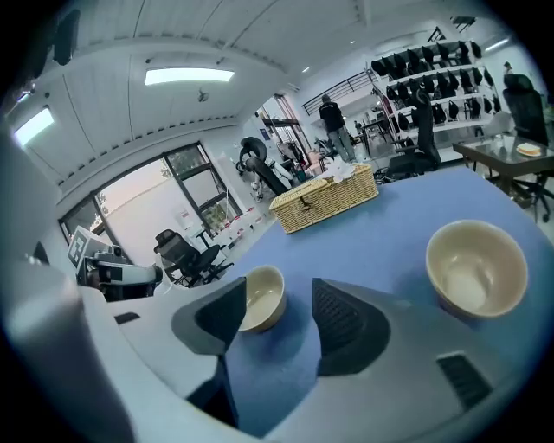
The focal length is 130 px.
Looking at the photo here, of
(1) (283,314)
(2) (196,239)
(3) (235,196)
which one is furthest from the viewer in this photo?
(3) (235,196)

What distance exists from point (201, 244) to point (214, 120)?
3.062m

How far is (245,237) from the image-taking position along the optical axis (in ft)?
9.191

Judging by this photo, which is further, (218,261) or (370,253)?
(218,261)

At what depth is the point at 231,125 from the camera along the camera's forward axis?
311.7 cm

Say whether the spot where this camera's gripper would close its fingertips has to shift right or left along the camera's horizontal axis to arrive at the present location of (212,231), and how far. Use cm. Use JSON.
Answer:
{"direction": "left", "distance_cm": 154.4}

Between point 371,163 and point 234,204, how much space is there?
3.328m

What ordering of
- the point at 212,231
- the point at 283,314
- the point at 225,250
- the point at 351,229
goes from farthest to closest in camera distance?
the point at 212,231 > the point at 225,250 > the point at 351,229 > the point at 283,314

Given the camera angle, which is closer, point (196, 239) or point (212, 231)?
point (196, 239)

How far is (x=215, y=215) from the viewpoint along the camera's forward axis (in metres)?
2.979

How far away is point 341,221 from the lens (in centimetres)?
32.3

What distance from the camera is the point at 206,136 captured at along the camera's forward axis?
2.690 m

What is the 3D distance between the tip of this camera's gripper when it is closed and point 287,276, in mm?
163

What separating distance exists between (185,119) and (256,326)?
11.681 feet

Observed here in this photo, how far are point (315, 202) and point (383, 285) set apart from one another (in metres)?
0.259

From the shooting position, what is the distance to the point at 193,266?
1.705 metres

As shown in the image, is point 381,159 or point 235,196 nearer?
point 381,159

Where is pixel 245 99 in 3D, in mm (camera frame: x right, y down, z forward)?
(-830, -2889, 2471)

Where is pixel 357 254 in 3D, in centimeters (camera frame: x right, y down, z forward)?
(14.0, 6.7, 21.0)

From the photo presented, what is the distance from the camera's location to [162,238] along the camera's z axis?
1587 millimetres

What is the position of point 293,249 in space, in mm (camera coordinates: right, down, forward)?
(37, 81, 325)

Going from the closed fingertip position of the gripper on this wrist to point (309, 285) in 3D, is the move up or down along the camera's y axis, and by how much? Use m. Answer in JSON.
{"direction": "down", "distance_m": 0.064}

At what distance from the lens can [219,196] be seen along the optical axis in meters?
3.101

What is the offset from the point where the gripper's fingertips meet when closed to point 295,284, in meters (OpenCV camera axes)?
(0.037, 0.070, 0.119)

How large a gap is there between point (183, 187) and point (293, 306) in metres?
3.234

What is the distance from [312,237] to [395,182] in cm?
32.2

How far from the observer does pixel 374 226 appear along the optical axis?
24.3 cm
